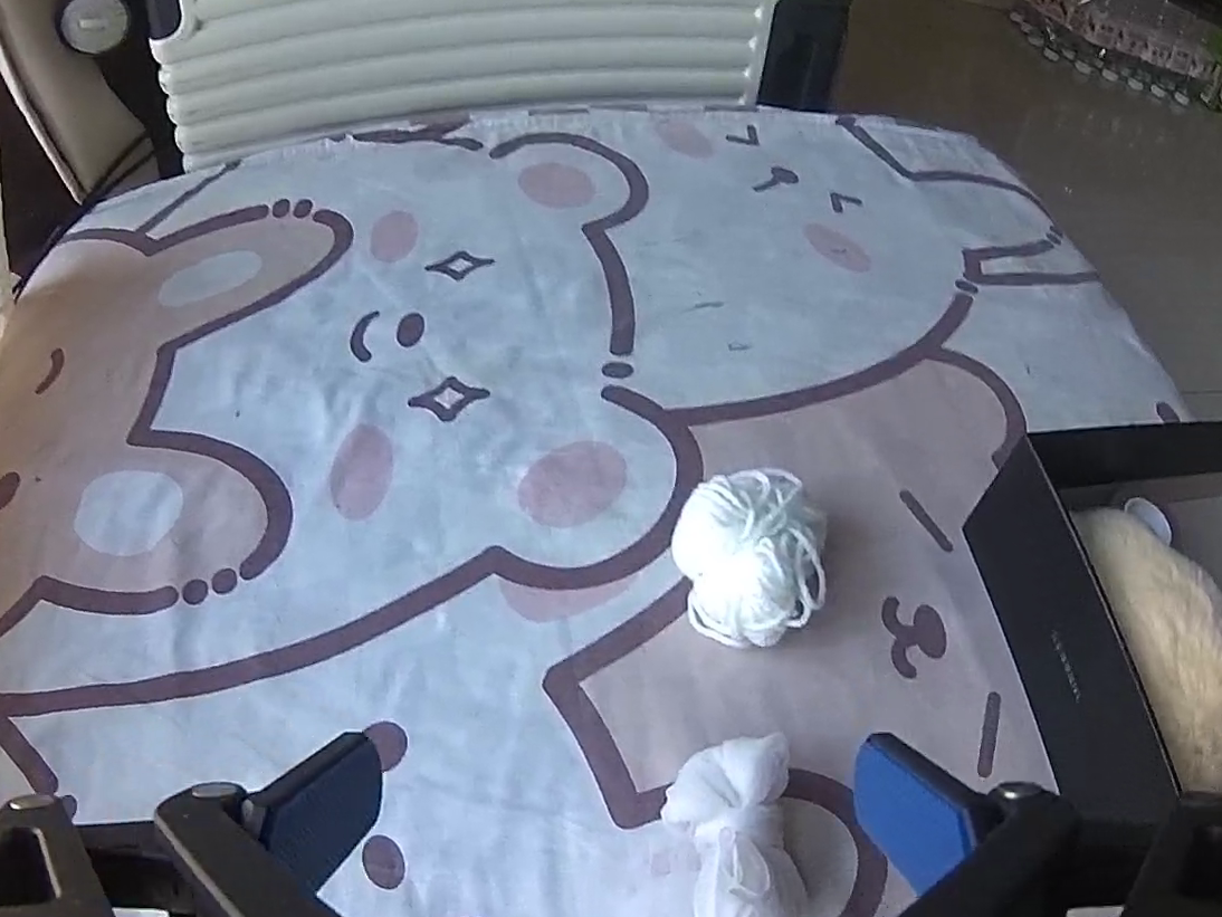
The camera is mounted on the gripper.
Operator: Checking: how far is the black box at x=1062, y=630 from the cream ribbed suitcase at x=497, y=17?
Robot: 489 millimetres.
Operator: What's the white yarn ball's width?
Robot: 57 millimetres.
Operator: the cream ribbed suitcase vs the white yarn ball, which is further away
Robot: The cream ribbed suitcase.
